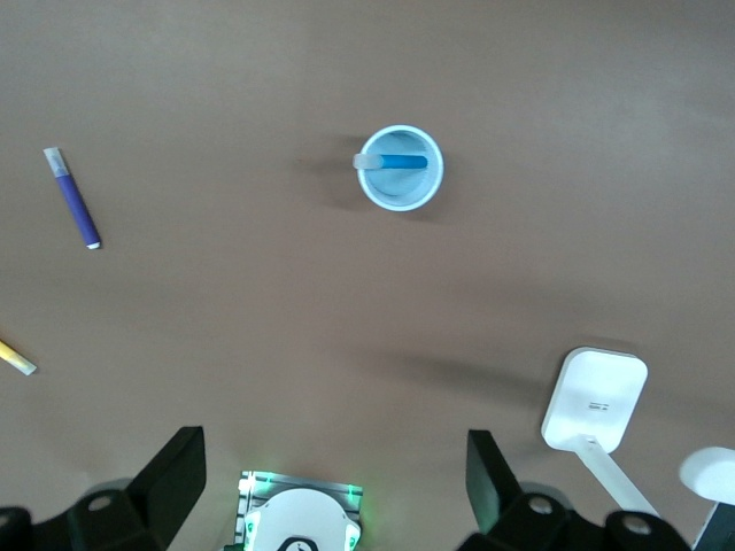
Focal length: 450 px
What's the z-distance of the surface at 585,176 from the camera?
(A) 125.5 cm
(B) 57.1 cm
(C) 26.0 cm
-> (B)
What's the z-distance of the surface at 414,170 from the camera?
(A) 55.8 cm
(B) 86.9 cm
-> (A)
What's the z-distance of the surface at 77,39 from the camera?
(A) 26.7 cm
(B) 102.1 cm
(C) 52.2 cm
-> (C)
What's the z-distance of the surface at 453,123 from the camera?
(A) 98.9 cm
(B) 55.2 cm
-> (B)
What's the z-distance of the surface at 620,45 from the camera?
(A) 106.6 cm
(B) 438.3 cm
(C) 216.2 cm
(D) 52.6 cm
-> (D)
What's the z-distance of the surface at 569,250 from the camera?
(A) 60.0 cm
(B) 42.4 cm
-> (A)
